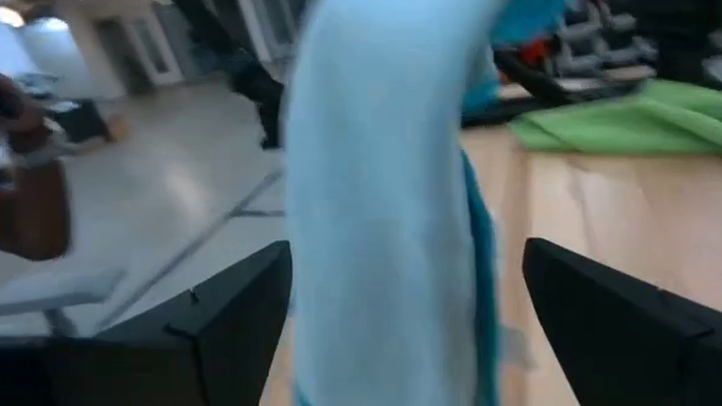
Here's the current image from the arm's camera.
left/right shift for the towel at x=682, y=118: right by 11.4 in
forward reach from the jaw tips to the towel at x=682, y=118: 11.1 in
